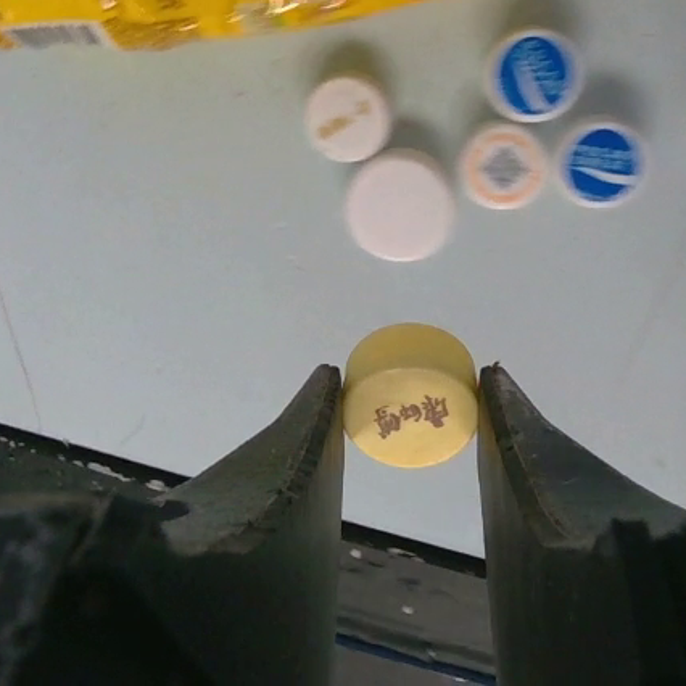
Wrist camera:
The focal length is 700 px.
proximity winner the dark-blue label seen at (537, 74) vs the yellow cap seen at (408, 371) = The yellow cap
the dark-blue label seen at (537, 74)_width = 2.5 centimetres
